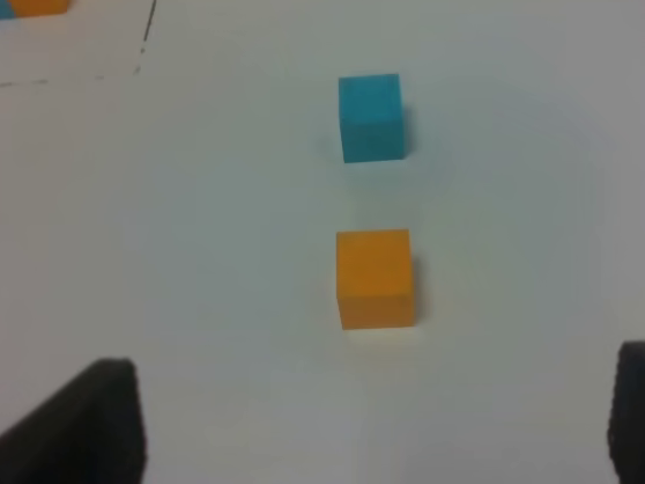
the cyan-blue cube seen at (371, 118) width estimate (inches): 1.6
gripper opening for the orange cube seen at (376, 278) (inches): 1.6
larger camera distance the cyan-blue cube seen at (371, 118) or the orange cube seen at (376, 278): cyan-blue cube
